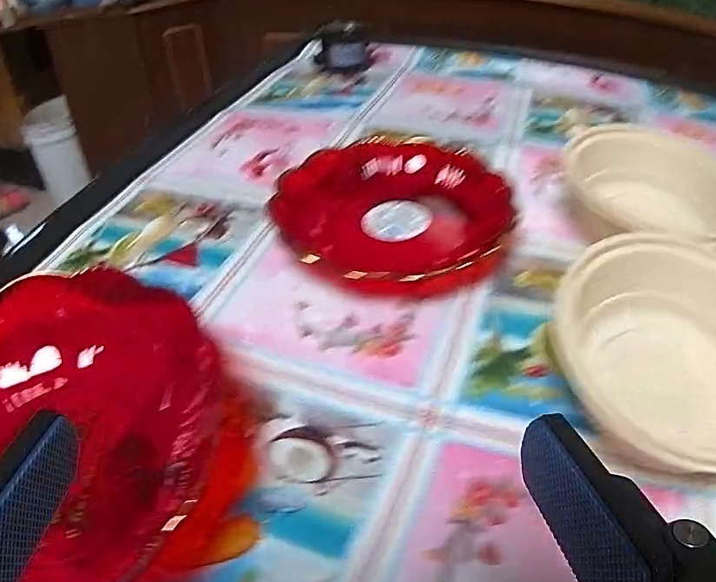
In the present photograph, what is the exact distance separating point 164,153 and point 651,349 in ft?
1.398

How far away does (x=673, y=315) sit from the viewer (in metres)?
0.271

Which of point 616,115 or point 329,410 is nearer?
point 329,410

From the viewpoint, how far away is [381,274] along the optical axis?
0.294m

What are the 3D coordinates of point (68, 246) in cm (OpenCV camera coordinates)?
(-21.7, -3.3, 36.2)

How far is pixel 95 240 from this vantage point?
36.4 centimetres

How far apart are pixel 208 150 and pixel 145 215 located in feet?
0.347

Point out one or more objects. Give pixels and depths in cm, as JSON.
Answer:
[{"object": "small red plate", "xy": [394, 213], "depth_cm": 36.7}]

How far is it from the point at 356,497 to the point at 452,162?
24.9 cm

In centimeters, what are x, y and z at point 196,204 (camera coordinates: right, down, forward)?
(-12.3, -6.6, 39.4)

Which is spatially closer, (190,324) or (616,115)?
(190,324)

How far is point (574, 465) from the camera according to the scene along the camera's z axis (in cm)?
9.0

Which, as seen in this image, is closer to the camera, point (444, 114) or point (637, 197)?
point (637, 197)

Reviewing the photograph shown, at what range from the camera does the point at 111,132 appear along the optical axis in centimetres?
157.0

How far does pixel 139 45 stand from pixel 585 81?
125.0cm

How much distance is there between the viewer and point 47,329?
0.267 meters

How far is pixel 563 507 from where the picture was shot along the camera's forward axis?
9.1 cm

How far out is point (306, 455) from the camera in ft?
0.761
